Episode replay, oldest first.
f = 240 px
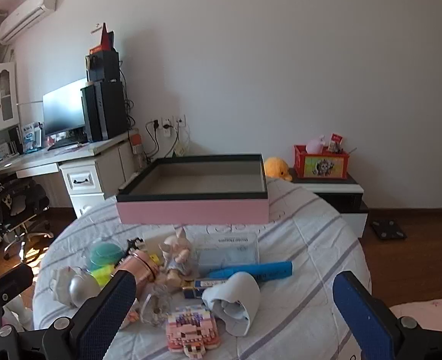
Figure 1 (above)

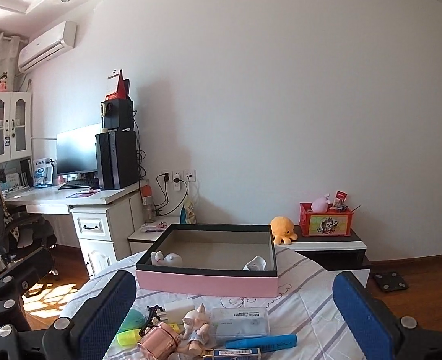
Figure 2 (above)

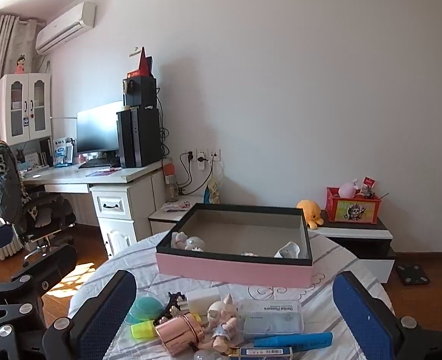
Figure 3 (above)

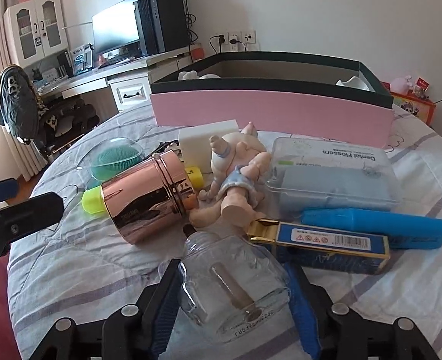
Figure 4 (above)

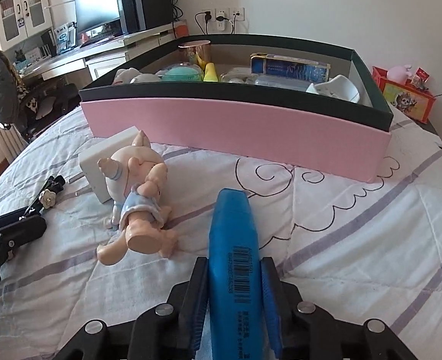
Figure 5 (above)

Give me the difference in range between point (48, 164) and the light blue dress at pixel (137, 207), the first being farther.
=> 0.3 ft
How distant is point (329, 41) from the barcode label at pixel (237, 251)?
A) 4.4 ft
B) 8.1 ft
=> A)
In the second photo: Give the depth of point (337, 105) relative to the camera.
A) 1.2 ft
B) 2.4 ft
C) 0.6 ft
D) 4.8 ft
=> D)
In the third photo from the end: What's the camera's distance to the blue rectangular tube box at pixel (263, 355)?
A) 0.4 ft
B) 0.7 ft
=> B)
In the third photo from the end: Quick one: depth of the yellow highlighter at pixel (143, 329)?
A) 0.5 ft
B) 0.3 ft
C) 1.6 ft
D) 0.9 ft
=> D)
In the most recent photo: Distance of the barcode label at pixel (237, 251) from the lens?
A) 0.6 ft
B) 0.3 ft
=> B)
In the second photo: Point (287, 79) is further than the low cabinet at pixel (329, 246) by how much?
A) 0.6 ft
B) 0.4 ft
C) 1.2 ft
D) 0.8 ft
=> D)
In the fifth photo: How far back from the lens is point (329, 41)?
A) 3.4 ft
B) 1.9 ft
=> A)
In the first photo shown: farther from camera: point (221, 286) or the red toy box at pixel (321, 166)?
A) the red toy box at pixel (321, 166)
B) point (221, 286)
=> A)
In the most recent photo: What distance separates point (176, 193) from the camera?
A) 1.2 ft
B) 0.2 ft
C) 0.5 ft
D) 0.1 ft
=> C)
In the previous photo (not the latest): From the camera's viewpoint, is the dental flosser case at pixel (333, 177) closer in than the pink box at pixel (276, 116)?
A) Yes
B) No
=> A)
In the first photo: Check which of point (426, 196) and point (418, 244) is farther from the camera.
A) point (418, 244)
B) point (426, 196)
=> B)
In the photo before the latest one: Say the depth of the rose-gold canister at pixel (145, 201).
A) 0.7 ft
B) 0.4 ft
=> B)
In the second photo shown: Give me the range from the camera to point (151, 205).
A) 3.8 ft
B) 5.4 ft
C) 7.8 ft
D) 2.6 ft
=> B)
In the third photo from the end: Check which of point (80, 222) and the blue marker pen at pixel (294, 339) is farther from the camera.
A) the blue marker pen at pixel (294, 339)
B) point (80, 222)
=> B)
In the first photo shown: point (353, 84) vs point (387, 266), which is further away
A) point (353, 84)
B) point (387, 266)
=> A)
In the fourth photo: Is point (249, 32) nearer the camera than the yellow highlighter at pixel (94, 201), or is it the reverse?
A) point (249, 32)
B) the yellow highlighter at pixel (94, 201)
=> B)
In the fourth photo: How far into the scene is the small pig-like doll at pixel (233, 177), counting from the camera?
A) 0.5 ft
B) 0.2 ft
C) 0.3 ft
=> A)
